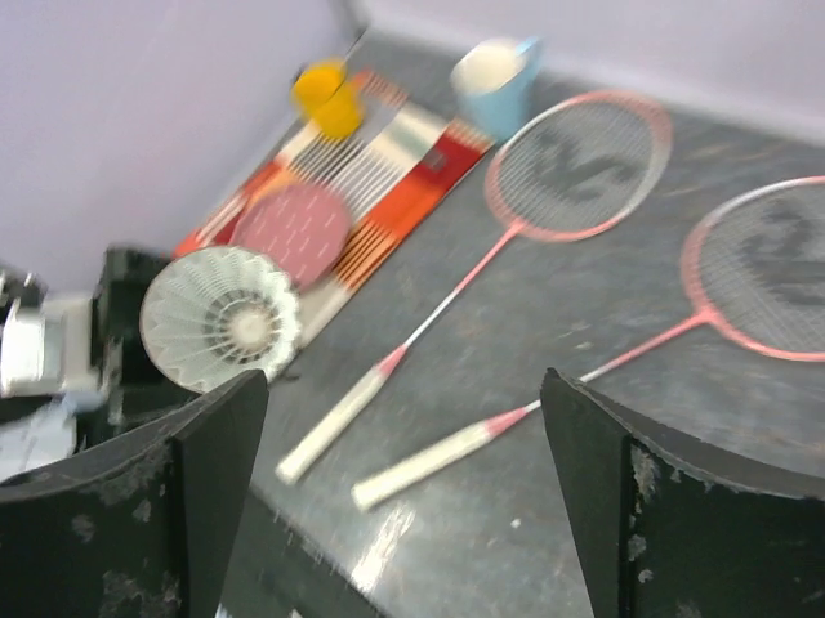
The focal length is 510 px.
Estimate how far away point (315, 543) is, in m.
0.560
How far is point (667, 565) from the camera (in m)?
0.079
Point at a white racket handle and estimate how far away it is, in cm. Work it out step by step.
Pixel: (342, 415)
Edges: (281, 479), (384, 372)
Apparent size = √((384 − 281)² + (479 − 372)²) = 149 px
True size ≈ 17.2 cm
Depth = focal length × true size ÷ apparent size = 510 × 17.2 ÷ 149 = 58.9 cm
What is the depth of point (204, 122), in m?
0.818
